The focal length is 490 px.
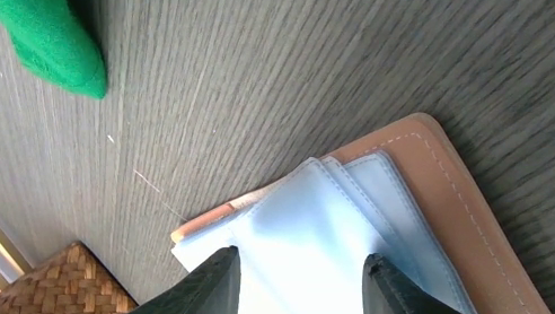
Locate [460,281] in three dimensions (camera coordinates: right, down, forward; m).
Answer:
(0.046, 0.031, 0.116)

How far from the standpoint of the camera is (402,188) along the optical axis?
11.5cm

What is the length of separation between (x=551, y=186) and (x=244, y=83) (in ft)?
0.279

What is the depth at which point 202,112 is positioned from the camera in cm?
16.6

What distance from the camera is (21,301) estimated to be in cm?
34.1

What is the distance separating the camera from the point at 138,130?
8.04 inches

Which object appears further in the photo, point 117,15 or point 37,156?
point 37,156

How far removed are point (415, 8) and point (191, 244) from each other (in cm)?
13.8

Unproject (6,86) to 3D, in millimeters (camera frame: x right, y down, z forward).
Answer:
(-146, -37, 277)

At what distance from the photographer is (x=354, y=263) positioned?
14.0 cm

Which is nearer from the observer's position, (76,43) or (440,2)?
(440,2)

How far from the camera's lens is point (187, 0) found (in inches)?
5.48

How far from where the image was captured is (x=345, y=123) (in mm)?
125

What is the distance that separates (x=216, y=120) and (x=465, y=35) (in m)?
0.091

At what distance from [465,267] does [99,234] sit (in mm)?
273

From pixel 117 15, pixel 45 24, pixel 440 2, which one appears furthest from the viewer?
pixel 117 15

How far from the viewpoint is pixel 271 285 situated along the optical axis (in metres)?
0.175

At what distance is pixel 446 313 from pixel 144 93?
0.134 metres

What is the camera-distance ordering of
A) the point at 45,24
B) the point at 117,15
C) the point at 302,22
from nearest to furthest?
the point at 302,22 → the point at 45,24 → the point at 117,15

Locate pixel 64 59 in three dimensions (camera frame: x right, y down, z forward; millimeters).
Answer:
(-68, -31, 165)

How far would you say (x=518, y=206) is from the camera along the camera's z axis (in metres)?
0.104

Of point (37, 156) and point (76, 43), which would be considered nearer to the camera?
point (76, 43)

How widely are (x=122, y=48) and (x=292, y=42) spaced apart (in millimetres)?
79
